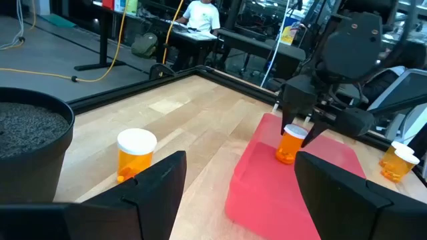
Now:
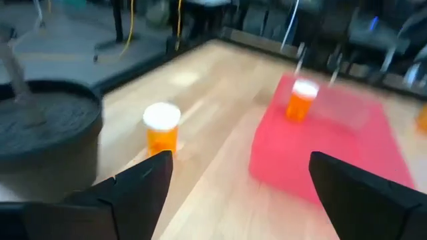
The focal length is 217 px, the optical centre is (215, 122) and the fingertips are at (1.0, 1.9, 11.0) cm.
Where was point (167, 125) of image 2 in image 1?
[141, 150]
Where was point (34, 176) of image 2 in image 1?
out of view
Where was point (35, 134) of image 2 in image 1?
out of view
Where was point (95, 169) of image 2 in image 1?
[55, 190]
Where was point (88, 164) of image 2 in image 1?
[48, 183]
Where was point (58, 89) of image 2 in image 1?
[26, 101]
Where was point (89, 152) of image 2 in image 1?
[51, 170]
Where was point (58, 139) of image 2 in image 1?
[15, 153]
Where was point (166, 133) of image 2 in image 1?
[140, 159]
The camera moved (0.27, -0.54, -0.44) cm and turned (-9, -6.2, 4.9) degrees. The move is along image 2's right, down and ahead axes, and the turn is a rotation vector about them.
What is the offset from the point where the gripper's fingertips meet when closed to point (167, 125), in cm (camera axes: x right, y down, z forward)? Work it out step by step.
Match in image 1: (141, 150)
Lens distortion: small
Corrected for the turn = (141, 150) rotated by (9, 6.2, -4.9) degrees = (168, 120)
Shift in y = 120 - 125 = -5 px, too small to triangulate
Depth ≈ 25.7 cm
Right of the camera = (x - centre x) * depth / focal length = (167 - 215) * 25.7 / 217 = -5.7 cm
Down from the camera = (y - centre y) * depth / focal length = (125 - 122) * 25.7 / 217 = 0.4 cm
Offset = (right, down, depth) - fingertips = (-5.7, 0.4, 25.7) - (1.0, 1.9, 11.0) = (-6.7, -1.5, 14.7) cm
Between the fingers? no
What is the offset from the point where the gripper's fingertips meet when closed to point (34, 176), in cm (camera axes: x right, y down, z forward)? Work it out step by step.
Match in image 1: out of view, so can't triangulate
Depth ≈ 18.2 cm
Right of the camera ≈ -15.4 cm
Down from the camera ≈ 4.6 cm
Offset = (right, down, depth) - fingertips = (-15.4, 4.6, 18.2) - (1.0, 1.9, 11.0) = (-16.4, 2.7, 7.2) cm
Between the fingers? no
